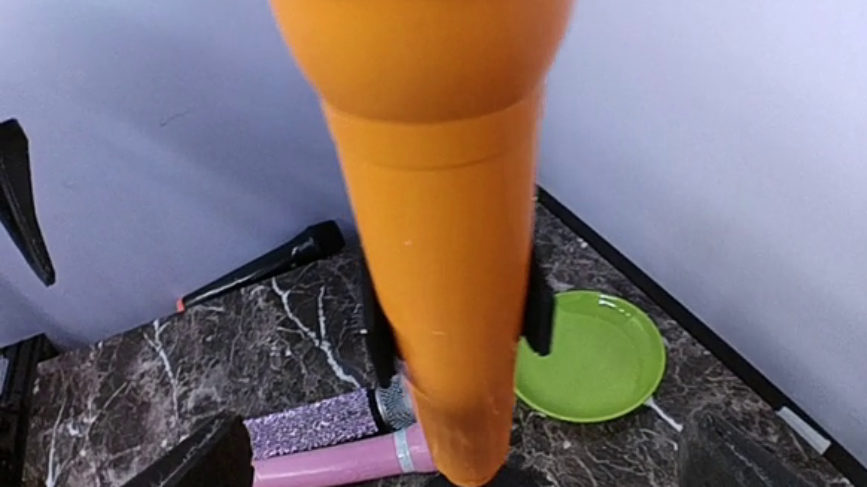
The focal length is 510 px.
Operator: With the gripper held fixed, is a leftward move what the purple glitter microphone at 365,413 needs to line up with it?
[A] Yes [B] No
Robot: [B] No
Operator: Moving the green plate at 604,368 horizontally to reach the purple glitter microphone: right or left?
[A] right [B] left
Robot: [B] left
